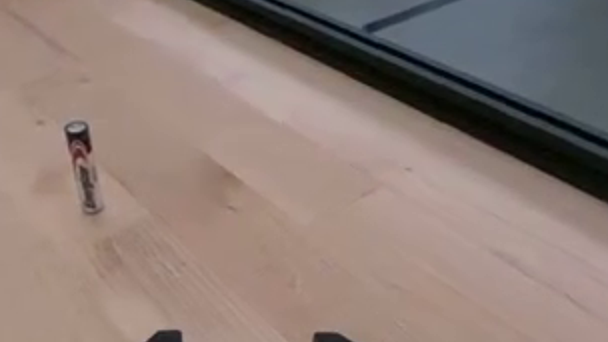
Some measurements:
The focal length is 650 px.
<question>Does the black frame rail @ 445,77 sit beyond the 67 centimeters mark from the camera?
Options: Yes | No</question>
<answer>No</answer>
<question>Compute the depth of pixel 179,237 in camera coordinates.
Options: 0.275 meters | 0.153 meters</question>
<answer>0.275 meters</answer>
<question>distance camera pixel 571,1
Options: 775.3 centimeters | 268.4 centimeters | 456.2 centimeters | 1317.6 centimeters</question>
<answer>268.4 centimeters</answer>
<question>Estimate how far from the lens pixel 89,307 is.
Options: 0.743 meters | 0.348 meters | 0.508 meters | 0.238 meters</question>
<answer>0.238 meters</answer>
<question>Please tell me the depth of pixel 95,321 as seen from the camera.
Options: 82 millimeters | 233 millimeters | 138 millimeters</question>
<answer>233 millimeters</answer>
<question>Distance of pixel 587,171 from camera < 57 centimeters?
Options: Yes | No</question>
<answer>Yes</answer>
